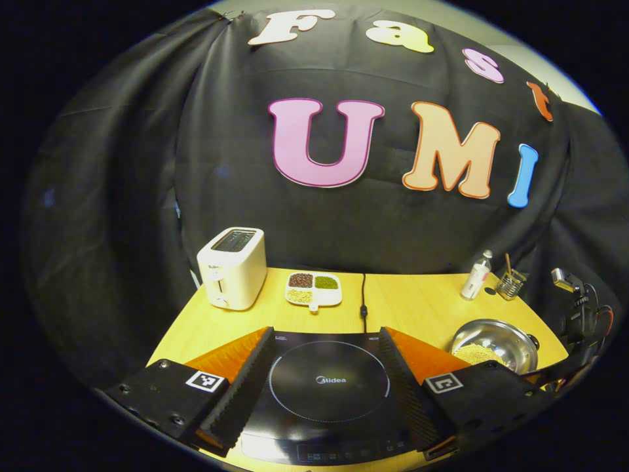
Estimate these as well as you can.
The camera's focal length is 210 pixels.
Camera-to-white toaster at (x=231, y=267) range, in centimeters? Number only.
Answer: 41.9
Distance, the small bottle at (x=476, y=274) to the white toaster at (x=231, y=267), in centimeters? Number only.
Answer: 64.8
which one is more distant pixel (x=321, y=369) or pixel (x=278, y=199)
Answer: pixel (x=278, y=199)
